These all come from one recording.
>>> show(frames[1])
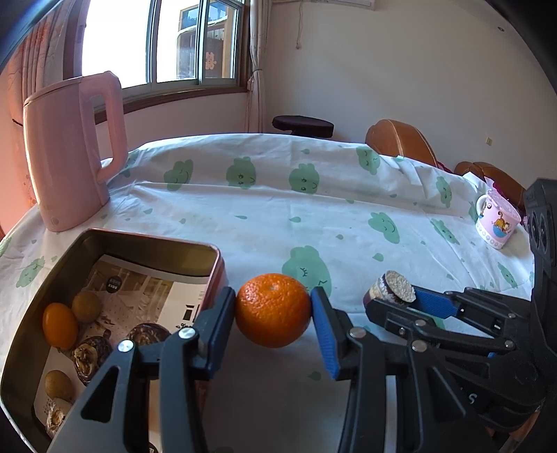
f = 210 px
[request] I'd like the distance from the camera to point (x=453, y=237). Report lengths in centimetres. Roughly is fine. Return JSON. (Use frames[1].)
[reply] {"value_cm": 25}
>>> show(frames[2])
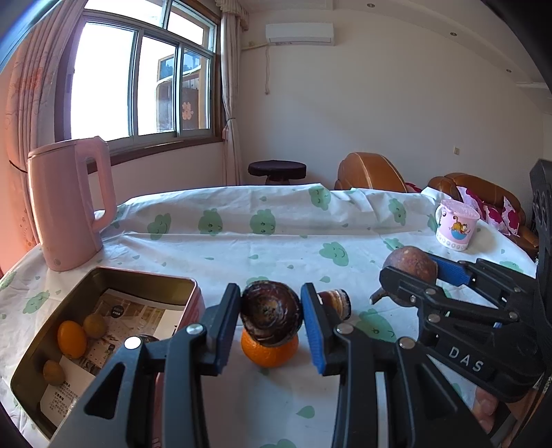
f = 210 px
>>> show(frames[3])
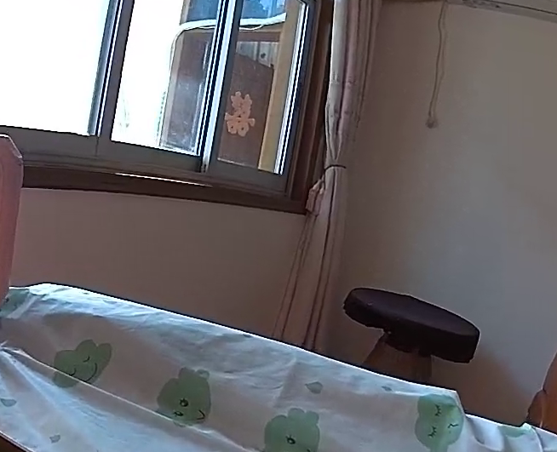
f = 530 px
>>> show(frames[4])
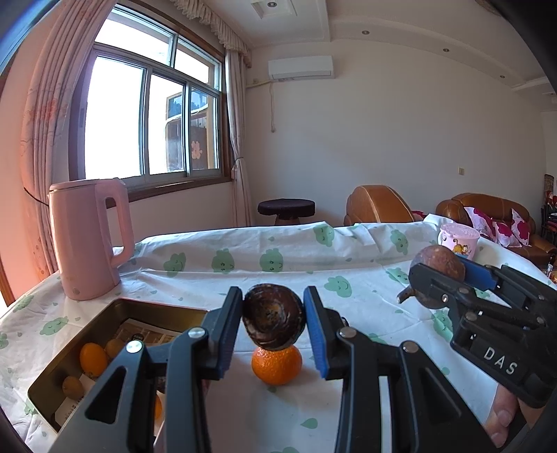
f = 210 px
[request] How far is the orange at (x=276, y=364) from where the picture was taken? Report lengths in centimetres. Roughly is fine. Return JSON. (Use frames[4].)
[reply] {"value_cm": 16}
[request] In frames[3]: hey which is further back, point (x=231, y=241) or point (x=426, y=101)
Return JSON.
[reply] {"value": "point (x=426, y=101)"}
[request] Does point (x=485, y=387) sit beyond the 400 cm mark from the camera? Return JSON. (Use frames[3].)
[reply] {"value": false}
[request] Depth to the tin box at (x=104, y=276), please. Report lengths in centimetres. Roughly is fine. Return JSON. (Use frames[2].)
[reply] {"value_cm": 19}
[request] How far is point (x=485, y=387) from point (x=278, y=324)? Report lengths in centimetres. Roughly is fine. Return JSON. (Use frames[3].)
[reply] {"value_cm": 107}
